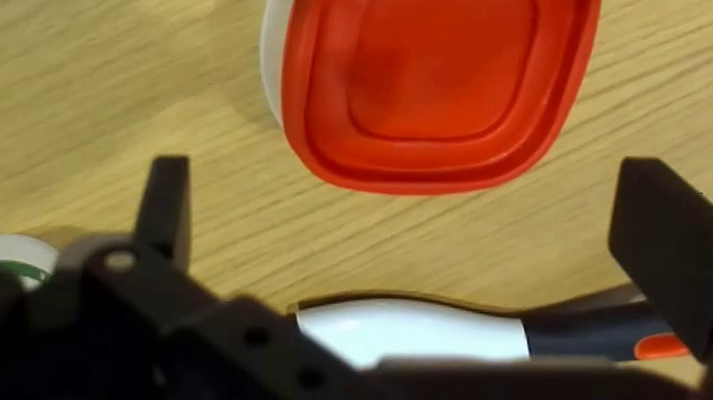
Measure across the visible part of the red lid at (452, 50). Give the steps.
True size ≈ 11.5 cm
Edges: (288, 27), (584, 69)
Size in the image = √((584 - 288)² + (69 - 27)²) = 299 px
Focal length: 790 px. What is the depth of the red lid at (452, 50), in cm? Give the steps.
Depth = focal length · true size / size in the image = 790 · 11.5 / 299 = 30.4 cm
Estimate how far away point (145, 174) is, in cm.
39.7
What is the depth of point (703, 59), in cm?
41.0
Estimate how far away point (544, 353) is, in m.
0.484
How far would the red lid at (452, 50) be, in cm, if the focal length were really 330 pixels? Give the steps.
Depth = focal length · true size / size in the image = 330 · 11.5 / 299 = 12.7 cm
